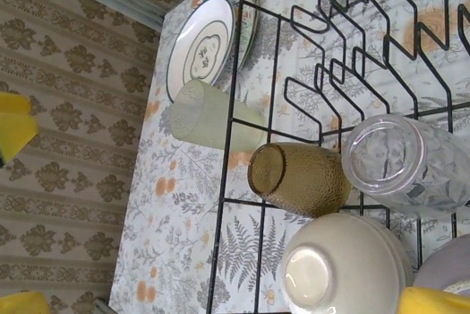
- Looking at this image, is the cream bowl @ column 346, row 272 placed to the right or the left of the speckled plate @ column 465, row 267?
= left
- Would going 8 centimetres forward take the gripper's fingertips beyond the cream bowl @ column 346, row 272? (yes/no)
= no
